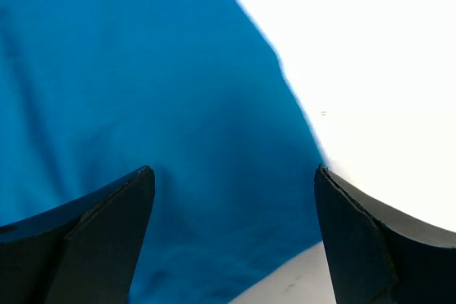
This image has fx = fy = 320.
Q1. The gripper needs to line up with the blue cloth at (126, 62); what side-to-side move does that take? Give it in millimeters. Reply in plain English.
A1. The horizontal offset in the image from the tool tip to the blue cloth at (126, 62) is 59 mm left.

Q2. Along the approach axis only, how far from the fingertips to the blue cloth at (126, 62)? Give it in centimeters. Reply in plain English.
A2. Counting only the direction the gripper points, the blue cloth at (126, 62) is ahead of the jaw tips by 5.9 cm.

